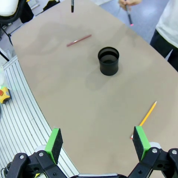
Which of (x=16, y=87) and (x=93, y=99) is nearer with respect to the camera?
(x=93, y=99)

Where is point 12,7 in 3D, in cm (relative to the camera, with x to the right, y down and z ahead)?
(-33.0, -34.9, 43.4)

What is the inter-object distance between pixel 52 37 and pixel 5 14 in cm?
32.2

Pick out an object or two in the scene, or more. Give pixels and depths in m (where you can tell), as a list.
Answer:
- brown pen (79,40): 0.674 m
- holder (109,60)
- pencil (146,116): 0.487 m

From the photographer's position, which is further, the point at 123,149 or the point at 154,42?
the point at 154,42

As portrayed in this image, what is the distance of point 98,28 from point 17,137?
776 millimetres

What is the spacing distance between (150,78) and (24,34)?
0.80 metres

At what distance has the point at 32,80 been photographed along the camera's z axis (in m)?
0.64

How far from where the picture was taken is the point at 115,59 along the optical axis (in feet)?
1.81

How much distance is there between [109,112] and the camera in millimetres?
524

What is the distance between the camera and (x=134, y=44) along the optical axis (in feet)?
2.03

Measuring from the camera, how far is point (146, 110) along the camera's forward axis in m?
0.50

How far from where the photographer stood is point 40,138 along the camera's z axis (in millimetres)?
663

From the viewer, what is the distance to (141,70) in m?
0.56

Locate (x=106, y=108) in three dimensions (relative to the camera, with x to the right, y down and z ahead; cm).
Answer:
(7.0, 7.8, 53.2)

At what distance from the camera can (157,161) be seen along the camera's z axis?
0.09 metres

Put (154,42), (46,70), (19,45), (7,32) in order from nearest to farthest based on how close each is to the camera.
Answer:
(46,70), (19,45), (154,42), (7,32)

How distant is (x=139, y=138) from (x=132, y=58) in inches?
21.01
